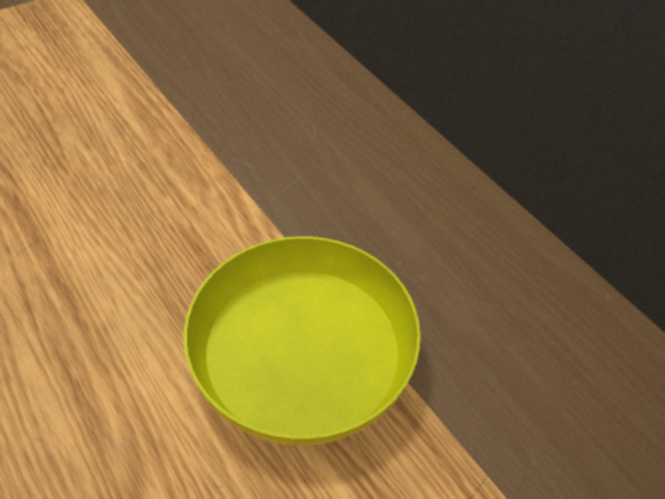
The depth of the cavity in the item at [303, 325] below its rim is 2 centimetres.
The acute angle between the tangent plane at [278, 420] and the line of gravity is 90 deg.
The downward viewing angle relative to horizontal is 51 deg.
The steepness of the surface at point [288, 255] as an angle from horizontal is 71 deg.
